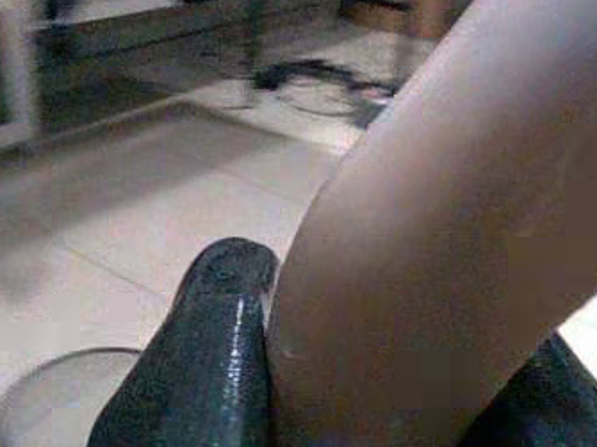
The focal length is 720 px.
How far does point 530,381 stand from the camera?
2.44 inches

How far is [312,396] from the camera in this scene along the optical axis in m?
0.065

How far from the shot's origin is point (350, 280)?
6.1 cm

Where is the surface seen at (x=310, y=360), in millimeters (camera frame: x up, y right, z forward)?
(-12, 1, 64)

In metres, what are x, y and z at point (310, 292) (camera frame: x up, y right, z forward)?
(-0.006, 0.001, 0.063)

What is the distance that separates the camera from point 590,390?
0.064 metres

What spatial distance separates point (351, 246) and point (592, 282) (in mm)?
20

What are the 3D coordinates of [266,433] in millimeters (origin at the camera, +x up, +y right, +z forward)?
(-18, -3, 63)

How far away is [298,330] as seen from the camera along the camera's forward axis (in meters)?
0.064

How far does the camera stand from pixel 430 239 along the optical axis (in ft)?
0.192

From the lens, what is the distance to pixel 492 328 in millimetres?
59

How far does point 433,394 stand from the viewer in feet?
0.202

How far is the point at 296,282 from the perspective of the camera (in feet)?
0.212
